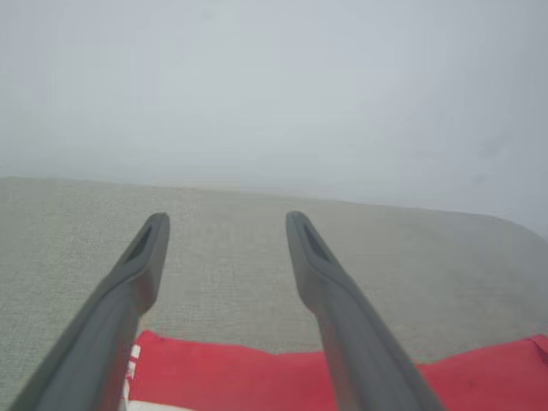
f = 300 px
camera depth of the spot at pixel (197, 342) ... 9 inches.
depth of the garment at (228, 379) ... 9 inches.
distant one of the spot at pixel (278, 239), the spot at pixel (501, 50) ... The spot at pixel (501, 50).
